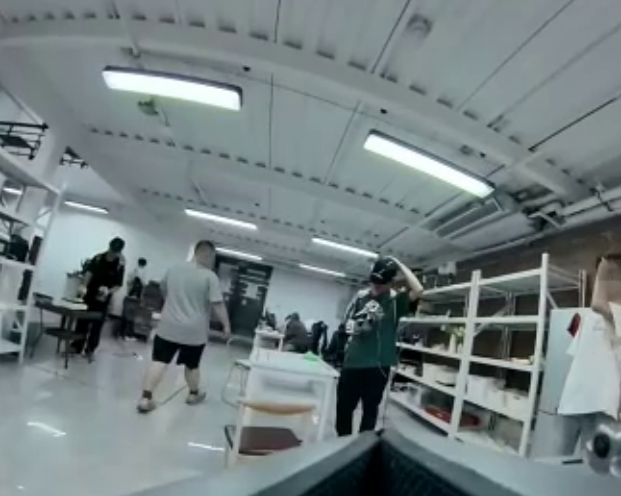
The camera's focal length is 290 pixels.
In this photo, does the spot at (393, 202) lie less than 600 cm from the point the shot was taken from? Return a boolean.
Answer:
true
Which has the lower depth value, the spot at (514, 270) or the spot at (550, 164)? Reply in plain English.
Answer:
The spot at (550, 164), by the look of it.
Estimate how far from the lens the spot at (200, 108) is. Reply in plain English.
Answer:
About 295 cm.
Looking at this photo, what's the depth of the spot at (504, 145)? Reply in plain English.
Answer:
About 210 cm.
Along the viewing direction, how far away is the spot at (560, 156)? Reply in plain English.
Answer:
206 cm or so.
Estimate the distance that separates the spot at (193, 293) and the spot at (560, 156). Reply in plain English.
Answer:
Looks like 365 cm.
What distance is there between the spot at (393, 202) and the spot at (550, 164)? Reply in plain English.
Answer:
Straight line: 211 cm.
